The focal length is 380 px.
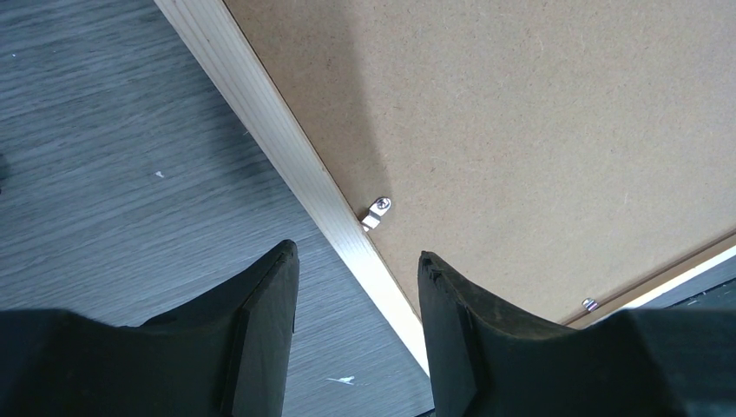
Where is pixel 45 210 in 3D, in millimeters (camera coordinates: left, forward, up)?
(119, 137, 0)

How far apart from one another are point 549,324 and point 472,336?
0.016 metres

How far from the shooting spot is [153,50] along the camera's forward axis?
11.9 cm

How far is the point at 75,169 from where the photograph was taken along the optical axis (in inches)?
5.20

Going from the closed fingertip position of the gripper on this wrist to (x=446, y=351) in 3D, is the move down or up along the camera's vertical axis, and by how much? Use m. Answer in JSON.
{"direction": "down", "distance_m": 0.018}

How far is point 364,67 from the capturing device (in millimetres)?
135

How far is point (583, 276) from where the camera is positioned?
0.862ft

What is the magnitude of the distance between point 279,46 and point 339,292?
0.132 m

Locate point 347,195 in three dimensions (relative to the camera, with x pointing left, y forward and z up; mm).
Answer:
(9, 165, 6)

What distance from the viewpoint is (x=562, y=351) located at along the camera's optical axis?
45 millimetres

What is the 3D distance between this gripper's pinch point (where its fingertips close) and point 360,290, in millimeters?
70

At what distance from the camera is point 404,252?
0.196 meters

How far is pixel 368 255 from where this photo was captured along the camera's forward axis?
0.180m

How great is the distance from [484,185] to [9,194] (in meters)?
0.192

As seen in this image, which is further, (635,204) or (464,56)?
(635,204)

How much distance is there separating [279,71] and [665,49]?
174 mm

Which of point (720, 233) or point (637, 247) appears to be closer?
point (637, 247)

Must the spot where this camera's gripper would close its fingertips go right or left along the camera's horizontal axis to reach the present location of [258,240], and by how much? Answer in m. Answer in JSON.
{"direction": "left", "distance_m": 0.047}

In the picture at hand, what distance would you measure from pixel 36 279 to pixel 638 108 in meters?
0.284

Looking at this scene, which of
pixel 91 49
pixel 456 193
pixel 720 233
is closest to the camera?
pixel 91 49

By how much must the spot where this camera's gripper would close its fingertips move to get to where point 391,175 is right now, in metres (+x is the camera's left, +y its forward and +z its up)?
(-0.014, 0.017, 0.033)

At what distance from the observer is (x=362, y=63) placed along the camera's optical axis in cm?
13.4

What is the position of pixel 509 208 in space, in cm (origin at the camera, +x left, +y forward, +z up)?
(-7.6, 20.0, 0.1)

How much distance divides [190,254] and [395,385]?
19.2 cm

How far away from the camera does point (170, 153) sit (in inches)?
5.47

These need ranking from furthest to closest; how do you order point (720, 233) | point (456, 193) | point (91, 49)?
point (720, 233), point (456, 193), point (91, 49)

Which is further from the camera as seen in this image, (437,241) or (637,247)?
(637,247)
